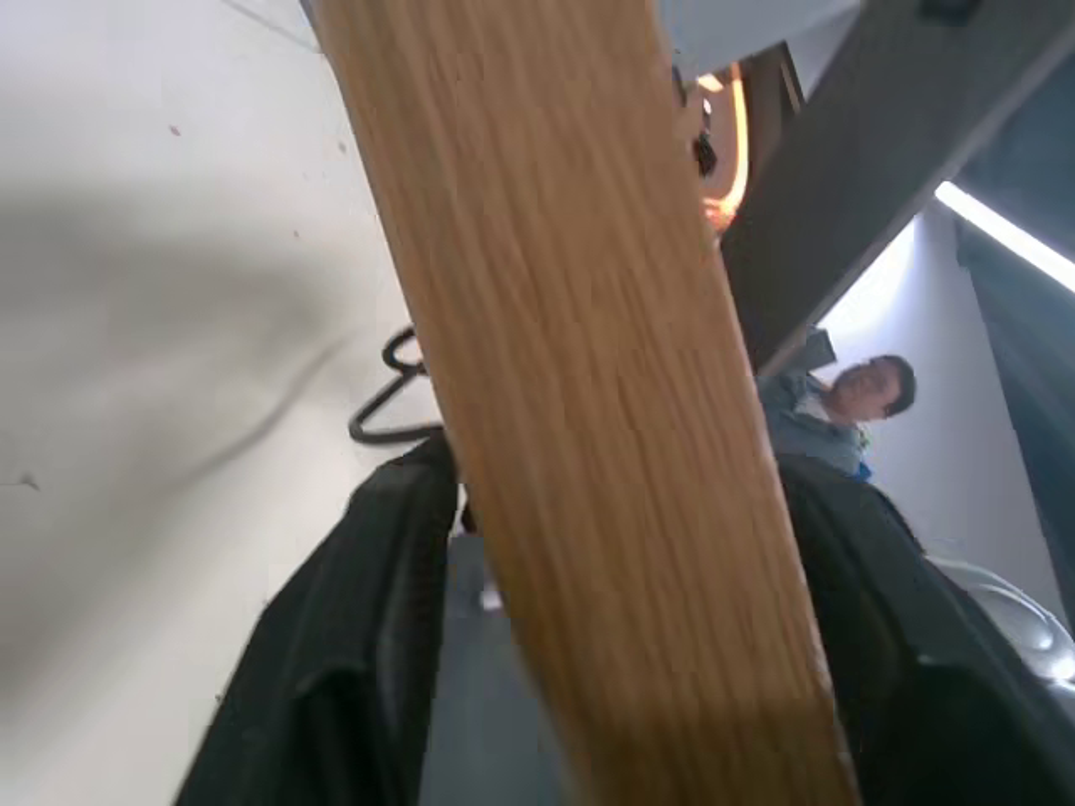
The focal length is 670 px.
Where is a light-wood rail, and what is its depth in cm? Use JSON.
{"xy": [587, 418], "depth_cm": 7.6}
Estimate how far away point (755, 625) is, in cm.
7.2
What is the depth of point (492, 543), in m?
0.08
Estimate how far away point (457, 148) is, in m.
0.08
